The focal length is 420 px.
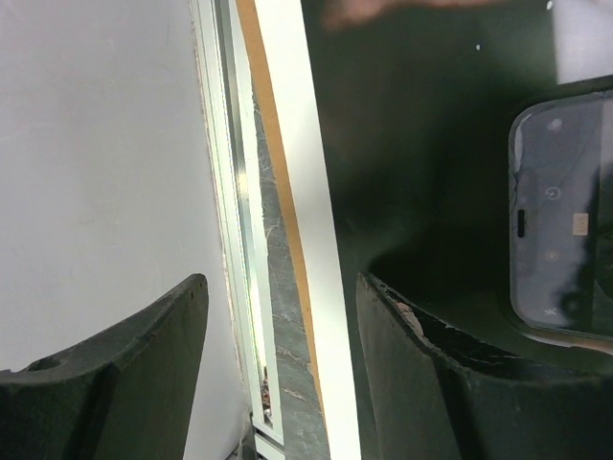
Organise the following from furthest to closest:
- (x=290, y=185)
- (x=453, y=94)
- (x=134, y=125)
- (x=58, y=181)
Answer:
(x=134, y=125) → (x=58, y=181) → (x=290, y=185) → (x=453, y=94)

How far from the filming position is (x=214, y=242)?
0.899 ft

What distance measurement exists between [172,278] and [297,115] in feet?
0.502

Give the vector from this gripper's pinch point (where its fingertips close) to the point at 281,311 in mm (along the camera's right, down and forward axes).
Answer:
(-3, 19, 45)

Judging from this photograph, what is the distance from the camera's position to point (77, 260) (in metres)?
0.199

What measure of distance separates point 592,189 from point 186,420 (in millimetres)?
119

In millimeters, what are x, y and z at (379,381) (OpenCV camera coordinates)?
(20, 43, 117)

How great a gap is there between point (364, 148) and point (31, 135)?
142mm

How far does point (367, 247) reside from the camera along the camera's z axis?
0.146 m

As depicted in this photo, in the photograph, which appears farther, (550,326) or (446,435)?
(550,326)

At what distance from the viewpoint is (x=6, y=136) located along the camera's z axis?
0.535 feet

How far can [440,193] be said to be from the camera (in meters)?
0.122

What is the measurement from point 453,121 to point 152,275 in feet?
0.625

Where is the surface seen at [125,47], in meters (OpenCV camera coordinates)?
(-0.087, -0.088, 0.195)

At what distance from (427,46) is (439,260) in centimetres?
6.2

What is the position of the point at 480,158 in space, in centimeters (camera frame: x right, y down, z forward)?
(4.6, -1.9, 11.2)

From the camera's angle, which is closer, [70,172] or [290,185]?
[290,185]

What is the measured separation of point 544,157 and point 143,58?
18.5cm

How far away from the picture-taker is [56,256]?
0.626ft

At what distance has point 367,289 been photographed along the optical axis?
0.134 meters

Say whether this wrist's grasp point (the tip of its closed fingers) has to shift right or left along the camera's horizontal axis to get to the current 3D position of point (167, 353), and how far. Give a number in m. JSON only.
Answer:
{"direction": "left", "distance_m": 0.023}

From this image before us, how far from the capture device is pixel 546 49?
9.4 centimetres

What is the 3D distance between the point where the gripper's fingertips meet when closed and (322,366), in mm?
58

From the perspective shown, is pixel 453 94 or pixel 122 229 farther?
pixel 122 229

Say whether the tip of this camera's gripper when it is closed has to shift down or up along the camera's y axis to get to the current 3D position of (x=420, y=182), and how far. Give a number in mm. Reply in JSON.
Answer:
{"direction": "up", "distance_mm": 33}

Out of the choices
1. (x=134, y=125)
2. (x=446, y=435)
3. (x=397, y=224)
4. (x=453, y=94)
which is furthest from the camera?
(x=134, y=125)

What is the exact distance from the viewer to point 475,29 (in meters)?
0.101
